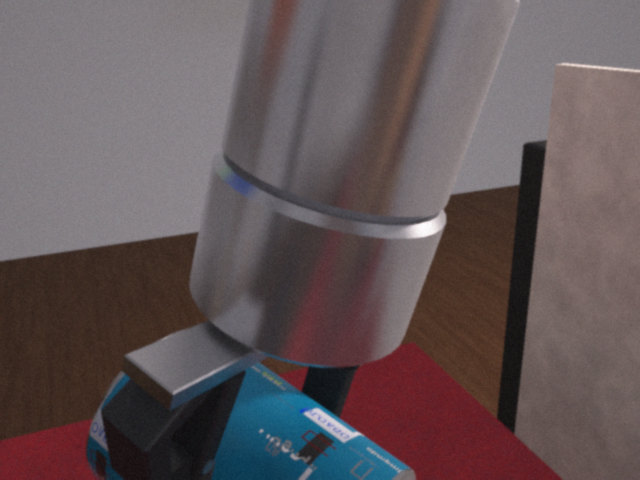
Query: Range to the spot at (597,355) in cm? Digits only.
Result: 91.9
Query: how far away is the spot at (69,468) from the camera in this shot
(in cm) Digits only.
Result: 71.2
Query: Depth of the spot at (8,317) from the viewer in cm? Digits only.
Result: 289.9
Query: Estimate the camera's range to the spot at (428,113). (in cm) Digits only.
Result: 14.6
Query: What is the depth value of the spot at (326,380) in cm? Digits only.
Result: 25.2
